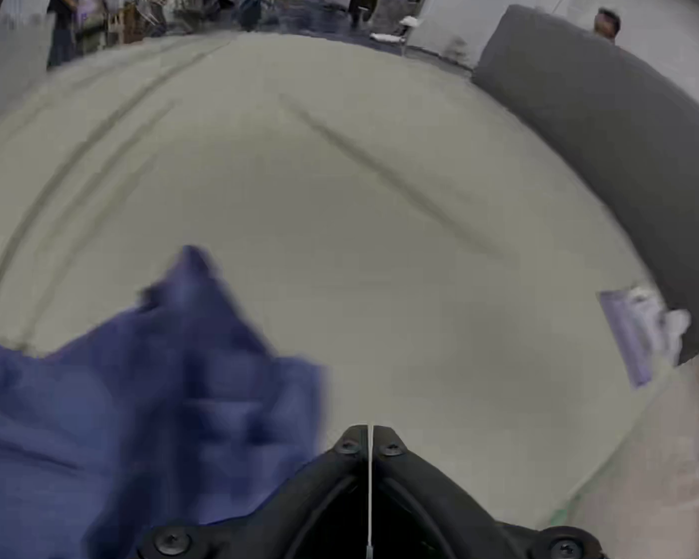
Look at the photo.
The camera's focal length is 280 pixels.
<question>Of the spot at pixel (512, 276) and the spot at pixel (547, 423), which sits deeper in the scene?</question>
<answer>The spot at pixel (512, 276).</answer>
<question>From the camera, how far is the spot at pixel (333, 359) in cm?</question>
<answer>17.9 cm.</answer>
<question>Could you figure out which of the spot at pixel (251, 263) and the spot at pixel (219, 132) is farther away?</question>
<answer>The spot at pixel (219, 132).</answer>
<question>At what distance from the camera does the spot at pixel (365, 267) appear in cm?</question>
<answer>22.9 cm.</answer>
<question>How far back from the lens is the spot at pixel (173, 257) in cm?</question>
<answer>18.8 cm.</answer>
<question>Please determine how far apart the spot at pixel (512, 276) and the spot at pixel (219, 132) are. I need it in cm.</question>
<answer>37.8 cm.</answer>
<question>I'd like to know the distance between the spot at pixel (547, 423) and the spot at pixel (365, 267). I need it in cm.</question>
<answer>21.9 cm.</answer>
